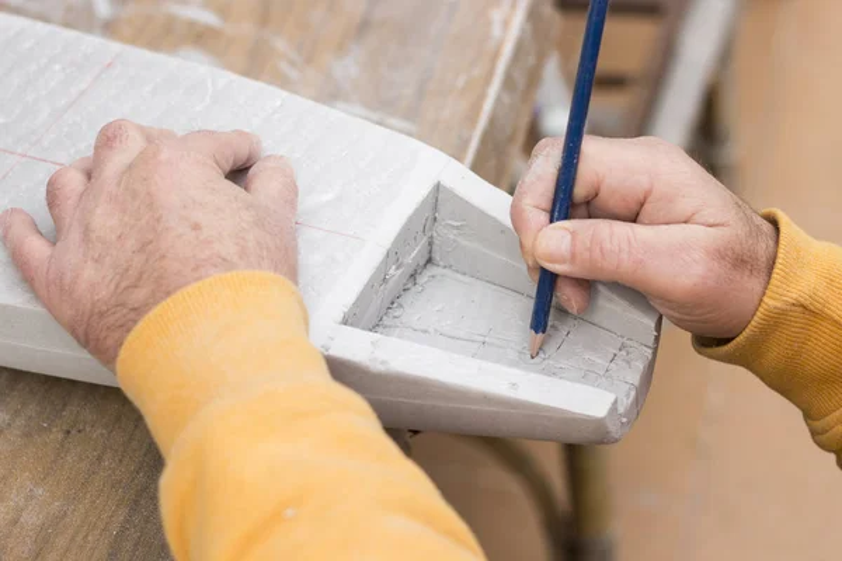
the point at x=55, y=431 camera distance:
72.5 cm
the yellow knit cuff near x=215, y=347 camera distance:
63.5 cm
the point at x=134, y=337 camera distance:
65.3 cm
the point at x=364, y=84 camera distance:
91.3 cm
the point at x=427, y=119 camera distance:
88.9 cm
